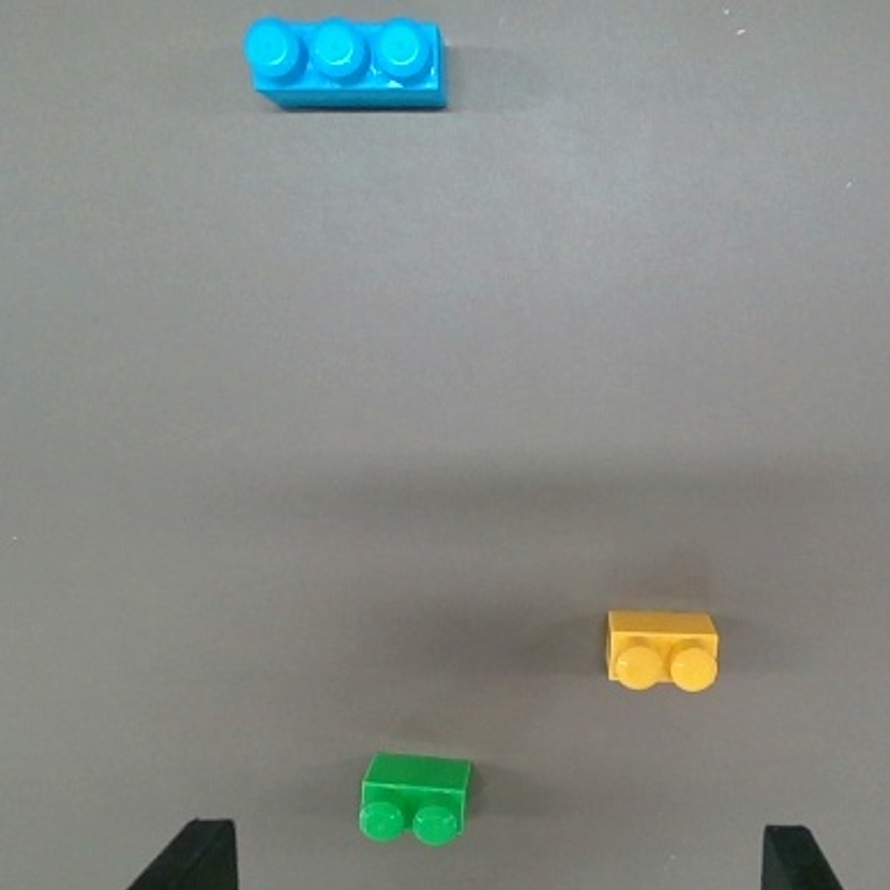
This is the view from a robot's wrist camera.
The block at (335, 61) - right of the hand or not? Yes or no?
No

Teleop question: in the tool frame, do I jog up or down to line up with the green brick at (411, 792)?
down

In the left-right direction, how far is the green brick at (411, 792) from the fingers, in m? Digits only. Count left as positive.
0.081

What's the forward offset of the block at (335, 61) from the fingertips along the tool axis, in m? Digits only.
0.302

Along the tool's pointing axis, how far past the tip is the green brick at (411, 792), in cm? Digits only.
36.5

